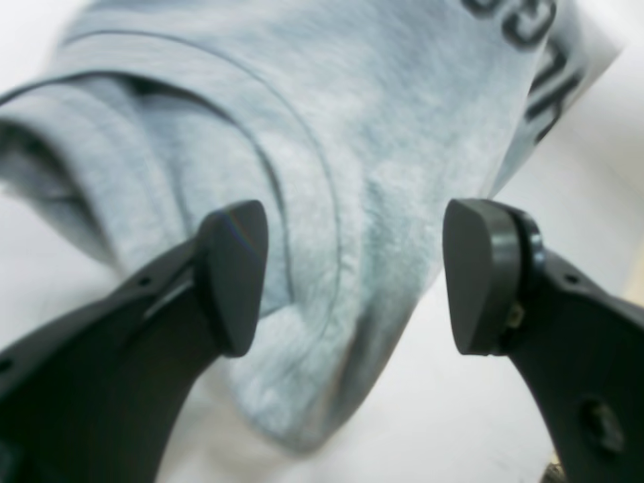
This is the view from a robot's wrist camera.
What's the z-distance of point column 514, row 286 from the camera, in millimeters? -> 72
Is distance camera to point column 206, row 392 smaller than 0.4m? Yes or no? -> Yes.
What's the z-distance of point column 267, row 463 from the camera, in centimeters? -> 17.9
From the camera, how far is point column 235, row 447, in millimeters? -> 181
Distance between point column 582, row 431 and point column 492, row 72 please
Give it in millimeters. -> 183
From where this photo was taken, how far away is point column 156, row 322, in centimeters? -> 7.3
